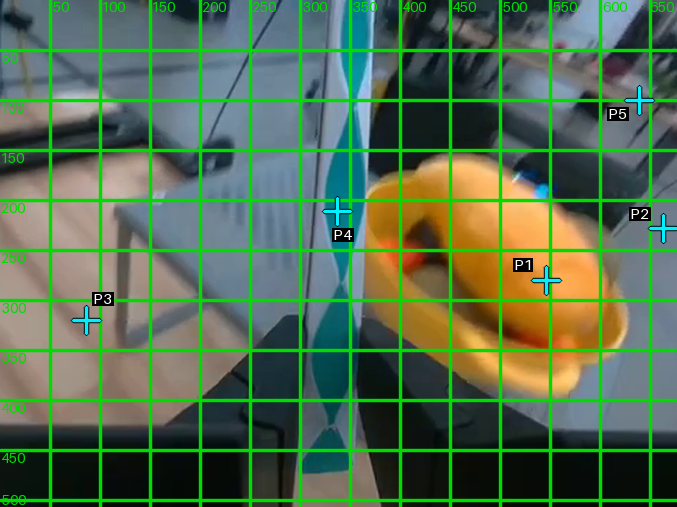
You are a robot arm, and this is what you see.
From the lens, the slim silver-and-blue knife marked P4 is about 4 inches away.
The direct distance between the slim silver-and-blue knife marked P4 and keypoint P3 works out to 15 inches.
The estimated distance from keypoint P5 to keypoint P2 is 62 inches.
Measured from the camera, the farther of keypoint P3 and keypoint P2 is keypoint P2.
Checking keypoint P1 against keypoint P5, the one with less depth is keypoint P1.
